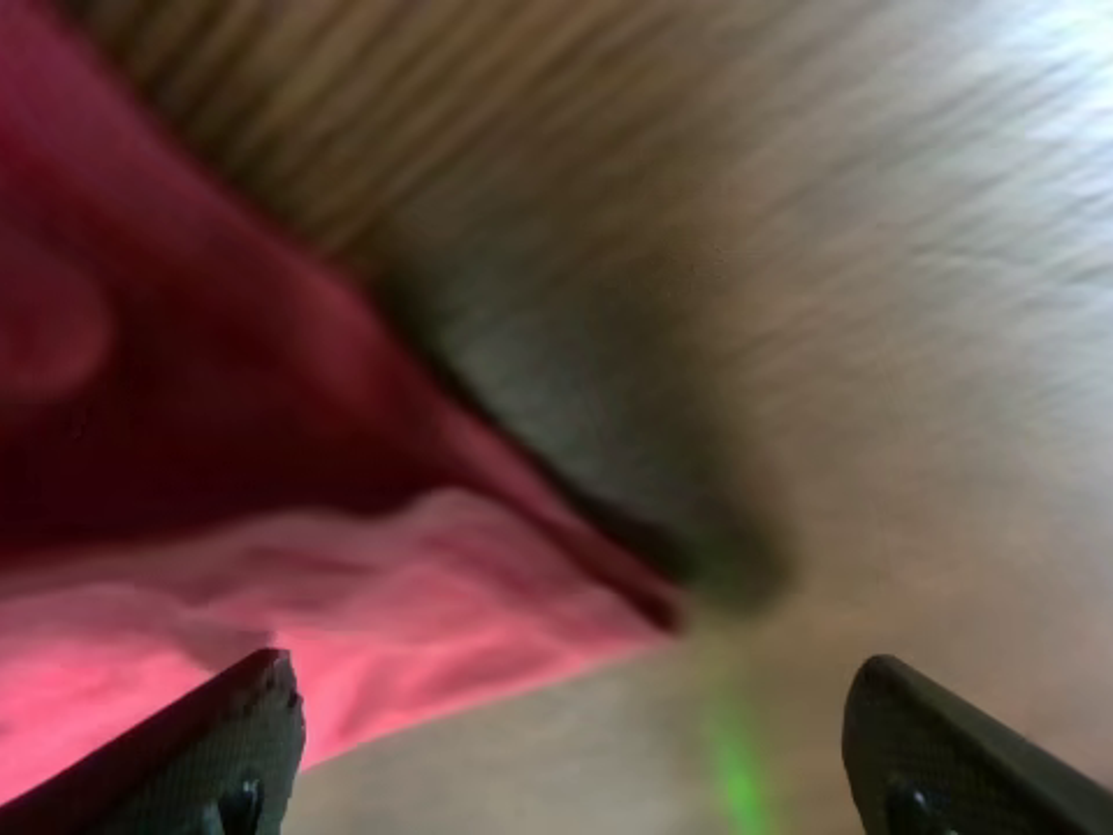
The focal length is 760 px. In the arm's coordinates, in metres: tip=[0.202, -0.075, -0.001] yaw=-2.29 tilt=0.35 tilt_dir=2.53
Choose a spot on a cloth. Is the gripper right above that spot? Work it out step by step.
Cloth: pixel (170, 478)
Where the gripper would land: (569, 617)
Gap right in the picture: about -0.042 m
Gap up in the picture: about 0.031 m
Picture right, in the arm's axes = (cos(yaw), sin(yaw)) = (cos(-2.29), sin(-2.29)) = (-0.659, -0.752)
Picture up, in the arm's axes = (-sin(yaw), cos(yaw)) = (0.752, -0.659)
Move = gap right * picture right + gap up * picture up = -0.042 * (-0.659, -0.752) + 0.031 * (0.752, -0.659) = (0.051, 0.011) m
New position = tip + move = (0.202, -0.075) + (0.051, 0.011) = (0.253, -0.064) m
Distance to move = sqrt(0.051^2 + 0.011^2) = 0.052 m
Lined up (within 0.02 m)? 0.052 >= 0.02, so no
